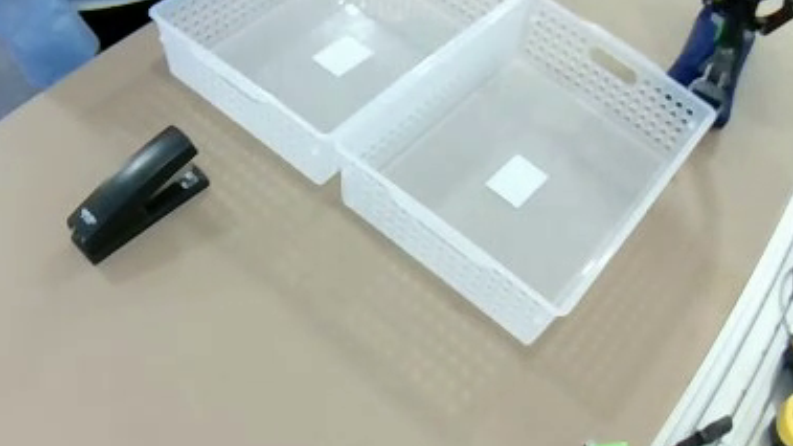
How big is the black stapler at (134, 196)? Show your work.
Actual span ≈ 11.7 cm
Edges: (73, 242), (196, 151)
Apparent span = √((196 − 73)² + (242 − 151)²) = 153 px
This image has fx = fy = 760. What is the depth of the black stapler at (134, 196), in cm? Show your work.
Depth = focal length × actual span / apparent span = 760 × 11.7 / 153 = 58.1 cm
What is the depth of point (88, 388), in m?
0.526
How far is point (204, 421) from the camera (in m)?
0.520
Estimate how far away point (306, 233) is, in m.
0.606
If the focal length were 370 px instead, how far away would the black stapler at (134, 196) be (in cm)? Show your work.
Depth = focal length × actual span / apparent span = 370 × 11.7 / 153 = 28.3 cm
